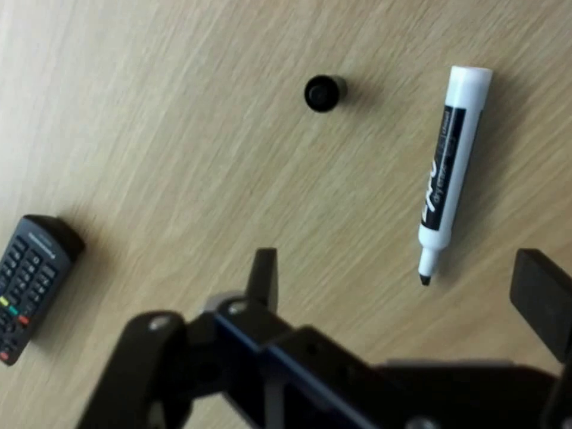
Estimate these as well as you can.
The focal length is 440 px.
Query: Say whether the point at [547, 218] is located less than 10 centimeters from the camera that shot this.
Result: no
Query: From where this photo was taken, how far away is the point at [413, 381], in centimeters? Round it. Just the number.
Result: 9
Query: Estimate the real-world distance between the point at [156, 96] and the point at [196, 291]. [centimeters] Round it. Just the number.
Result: 14
